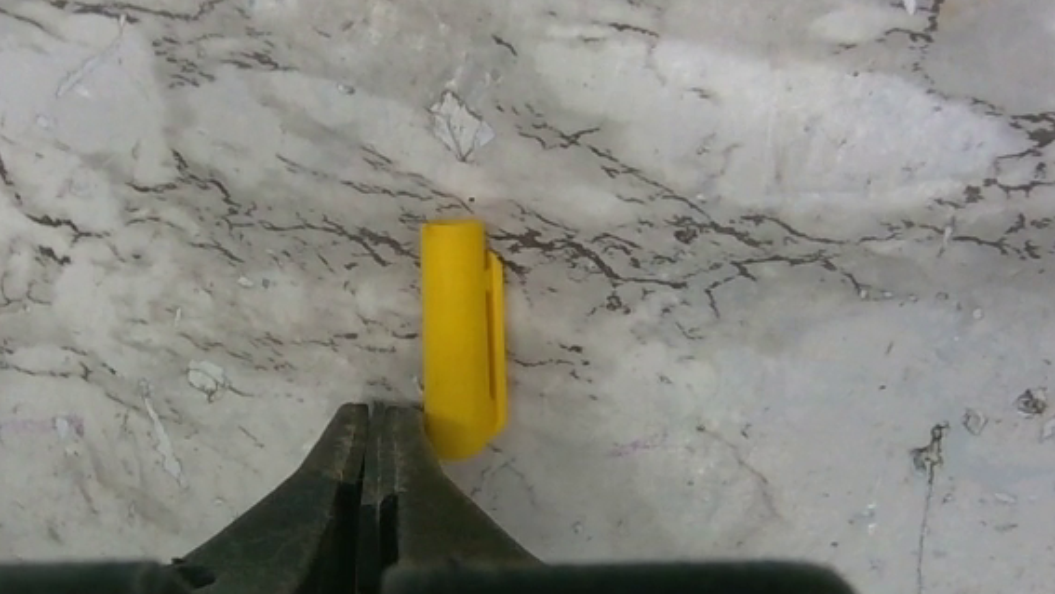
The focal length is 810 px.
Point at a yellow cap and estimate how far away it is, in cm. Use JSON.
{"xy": [464, 297], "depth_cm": 13.8}
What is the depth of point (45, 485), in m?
0.170
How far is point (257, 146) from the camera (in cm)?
14.6
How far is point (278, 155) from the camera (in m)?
0.146
